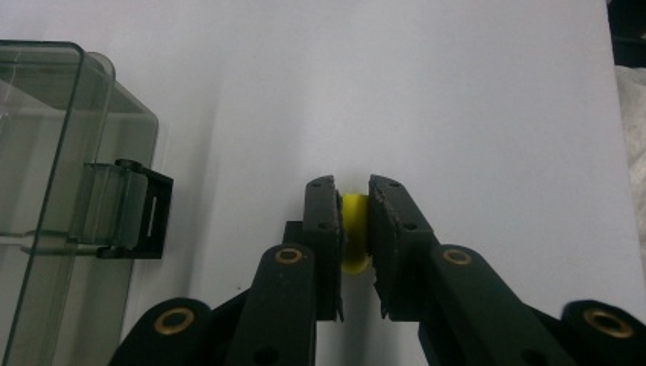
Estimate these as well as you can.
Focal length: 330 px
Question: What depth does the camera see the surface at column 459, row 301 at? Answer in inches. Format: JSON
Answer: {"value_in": 2.2}

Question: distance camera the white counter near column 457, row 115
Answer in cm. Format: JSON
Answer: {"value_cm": 12.1}

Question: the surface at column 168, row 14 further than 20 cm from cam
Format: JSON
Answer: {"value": false}

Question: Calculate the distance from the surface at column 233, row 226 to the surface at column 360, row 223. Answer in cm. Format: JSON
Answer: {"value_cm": 4.8}

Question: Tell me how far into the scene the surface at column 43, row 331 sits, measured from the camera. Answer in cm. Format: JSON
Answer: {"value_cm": 7.4}

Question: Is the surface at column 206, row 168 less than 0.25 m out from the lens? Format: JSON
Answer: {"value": true}

